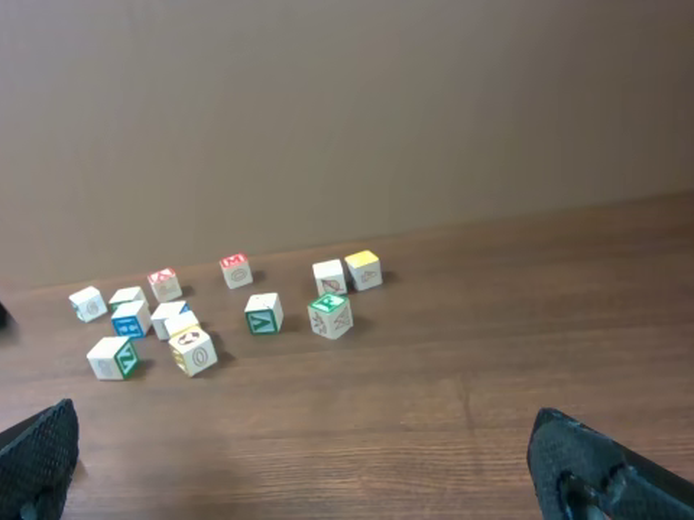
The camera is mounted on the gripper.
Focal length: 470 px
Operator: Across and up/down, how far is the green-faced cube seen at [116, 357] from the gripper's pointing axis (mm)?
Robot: Left 177 mm, down 194 mm.
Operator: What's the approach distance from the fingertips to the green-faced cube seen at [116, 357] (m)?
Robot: Around 0.287 m.
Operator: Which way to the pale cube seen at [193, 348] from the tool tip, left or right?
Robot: Left.
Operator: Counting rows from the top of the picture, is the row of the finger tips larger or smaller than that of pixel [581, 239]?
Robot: Larger.
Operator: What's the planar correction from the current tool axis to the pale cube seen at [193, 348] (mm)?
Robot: Left 101 mm, down 176 mm.
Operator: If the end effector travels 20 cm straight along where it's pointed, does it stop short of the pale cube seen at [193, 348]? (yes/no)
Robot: Yes.
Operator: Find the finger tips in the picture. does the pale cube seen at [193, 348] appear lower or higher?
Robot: Higher.
